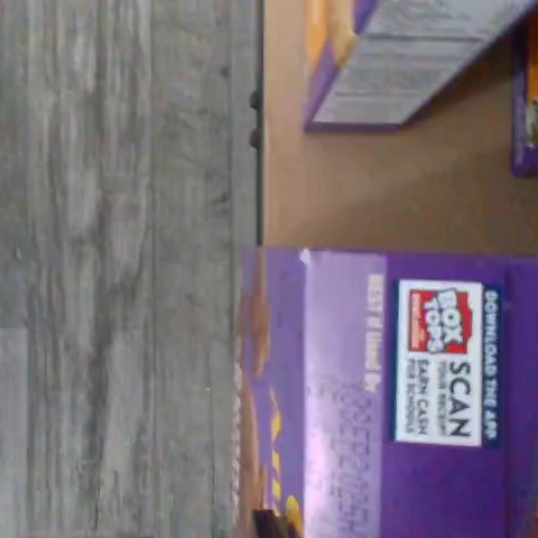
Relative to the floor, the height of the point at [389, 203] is 0.071 m.
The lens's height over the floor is 0.407 m.
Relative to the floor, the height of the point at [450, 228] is 0.071 m.
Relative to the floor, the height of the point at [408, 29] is 0.205 m.
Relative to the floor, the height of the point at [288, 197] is 0.069 m.
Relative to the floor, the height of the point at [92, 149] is 0.000 m.
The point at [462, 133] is 0.072 m above the floor.
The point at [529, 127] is 0.092 m above the floor.
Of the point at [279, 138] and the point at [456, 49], the point at [456, 49] is higher.
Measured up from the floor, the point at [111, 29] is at 0.000 m.
